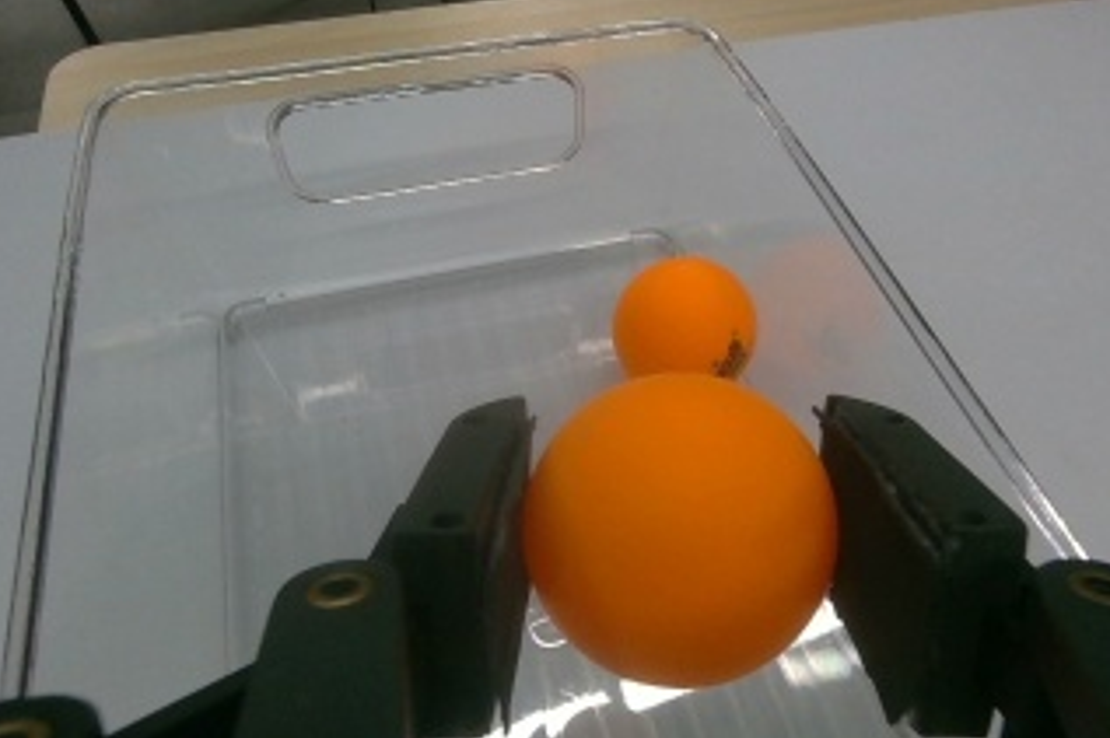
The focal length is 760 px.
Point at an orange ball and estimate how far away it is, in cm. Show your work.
Location: (677, 526)
Opposite edges: (679, 375), (679, 683)
Apparent size = 683 - 375 = 308 px
Physical size ≈ 3.5 cm
Depth = focal length * physical size / apparent size = 760 * 3.5 / 308 = 8.6 cm
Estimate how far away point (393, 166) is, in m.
0.29
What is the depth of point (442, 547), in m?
0.07
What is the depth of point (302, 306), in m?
0.25
